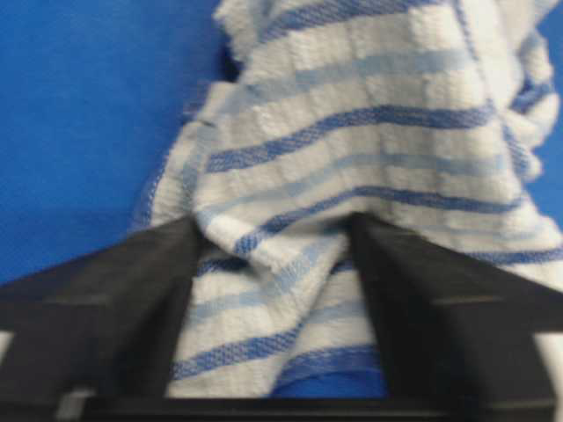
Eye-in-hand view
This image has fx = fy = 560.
[request] From this vantage point, how far off is the spot at column 22, row 389 (mm)?
[reply] 87 mm
[request] Depth estimate for the spot at column 236, row 229, please. (in mm)
[reply] 121 mm
[request] Can you measure the spot at column 382, row 346 to the spot at column 303, row 82 (mm)?
[reply] 59 mm
[request] Say the depth of the spot at column 303, row 82. (in mm)
[reply] 115 mm
